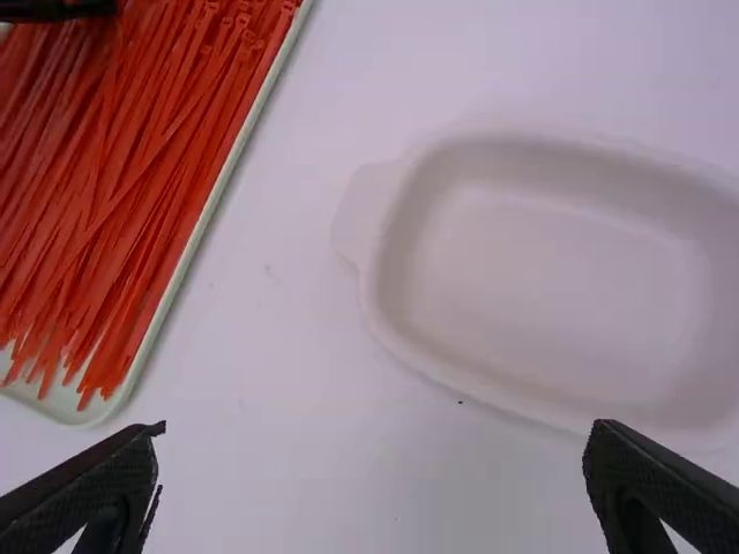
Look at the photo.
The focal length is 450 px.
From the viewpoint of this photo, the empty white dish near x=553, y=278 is 10 inches away.
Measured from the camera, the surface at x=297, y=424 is 10 inches away.
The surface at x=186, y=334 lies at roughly 11 inches from the camera.
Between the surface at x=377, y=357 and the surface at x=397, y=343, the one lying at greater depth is the surface at x=377, y=357.
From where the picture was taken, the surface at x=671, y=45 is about 11 inches away.
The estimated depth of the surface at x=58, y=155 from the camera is 13 inches.
